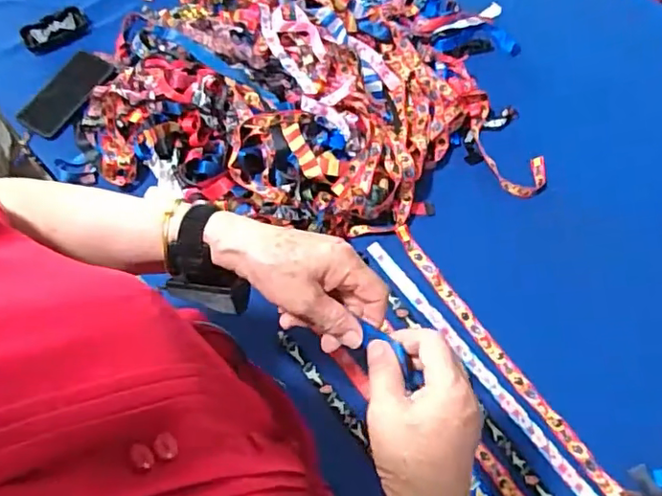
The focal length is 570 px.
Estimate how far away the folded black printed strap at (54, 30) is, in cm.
98.0
